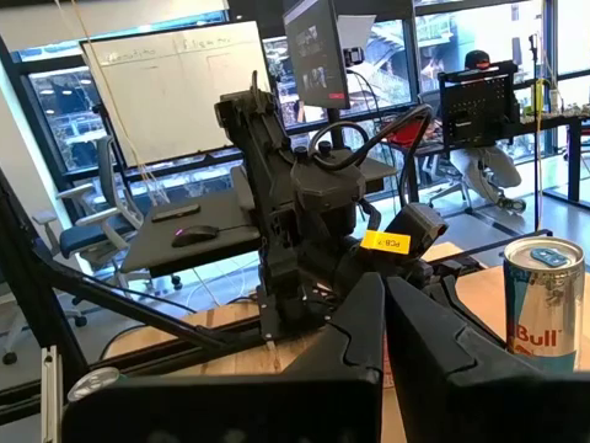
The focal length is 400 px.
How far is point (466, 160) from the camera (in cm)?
313.9
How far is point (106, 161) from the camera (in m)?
2.717
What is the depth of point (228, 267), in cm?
308.8
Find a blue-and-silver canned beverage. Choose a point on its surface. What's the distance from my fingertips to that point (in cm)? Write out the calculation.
Where the fingertips would meet: at (393, 289), depth ≈ 10.9 cm
Blue-and-silver canned beverage: at (545, 259), depth ≈ 27.8 cm
Ahead = object depth − fingertip depth = 27.8 − 10.9 = 16.9 cm
Right of the fingertips ≈ 12.3 cm
Down from the fingertips ≈ 0.8 cm
Distance = √(ahead² + right² + down²) = √(16.9² + 12.3² + 0.8²) = 20.9 cm
